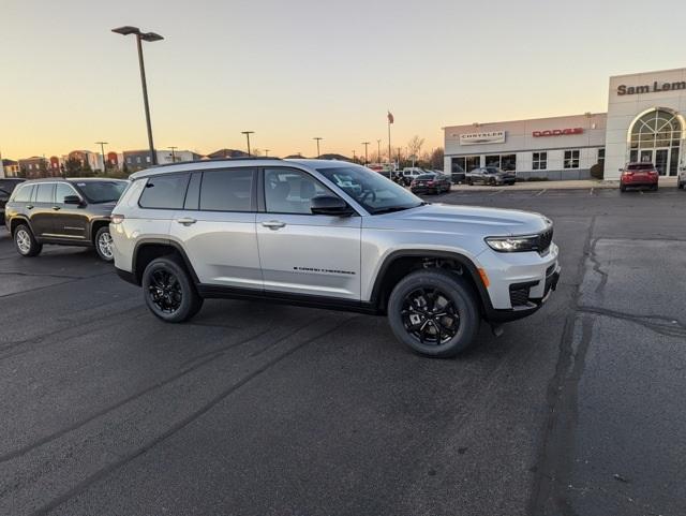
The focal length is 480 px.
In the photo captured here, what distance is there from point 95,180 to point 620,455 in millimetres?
11139

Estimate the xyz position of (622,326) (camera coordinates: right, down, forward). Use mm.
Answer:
(2923, 718, 5016)

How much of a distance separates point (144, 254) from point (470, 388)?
13.9 ft

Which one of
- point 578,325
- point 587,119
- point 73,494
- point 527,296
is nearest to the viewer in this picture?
point 73,494

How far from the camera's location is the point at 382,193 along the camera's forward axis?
5074mm

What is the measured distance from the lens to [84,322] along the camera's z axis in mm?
6078

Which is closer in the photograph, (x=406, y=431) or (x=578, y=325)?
(x=406, y=431)

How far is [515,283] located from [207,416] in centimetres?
266

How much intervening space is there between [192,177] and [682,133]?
41218 millimetres

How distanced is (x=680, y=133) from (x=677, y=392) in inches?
1606

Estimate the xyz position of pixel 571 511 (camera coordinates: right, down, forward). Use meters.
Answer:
(1.15, 1.28, 2.42)

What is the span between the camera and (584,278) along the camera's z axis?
23.6 ft

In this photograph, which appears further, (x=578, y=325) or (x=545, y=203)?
(x=545, y=203)

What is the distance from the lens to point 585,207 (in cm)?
1861

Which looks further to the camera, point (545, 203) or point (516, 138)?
point (516, 138)

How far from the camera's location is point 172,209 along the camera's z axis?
220 inches

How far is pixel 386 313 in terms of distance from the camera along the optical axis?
4629mm

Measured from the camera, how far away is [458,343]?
13.9 ft

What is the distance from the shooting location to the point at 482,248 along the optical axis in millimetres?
4031

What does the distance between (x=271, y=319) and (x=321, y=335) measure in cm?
90

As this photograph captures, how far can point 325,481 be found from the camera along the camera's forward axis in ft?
9.02

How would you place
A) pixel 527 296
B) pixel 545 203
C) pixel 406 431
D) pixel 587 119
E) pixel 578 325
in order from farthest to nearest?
pixel 587 119 > pixel 545 203 > pixel 578 325 > pixel 527 296 > pixel 406 431

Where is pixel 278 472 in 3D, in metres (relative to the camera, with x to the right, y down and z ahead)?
(-0.38, 1.27, 2.84)
